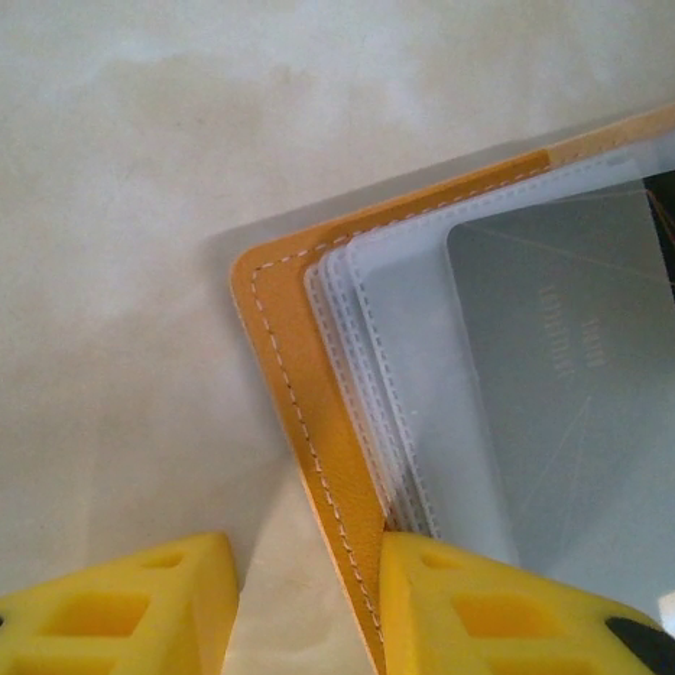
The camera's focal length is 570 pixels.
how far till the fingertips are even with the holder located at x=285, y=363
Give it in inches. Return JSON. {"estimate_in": 0.4}
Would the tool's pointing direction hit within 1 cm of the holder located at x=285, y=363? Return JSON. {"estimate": false}
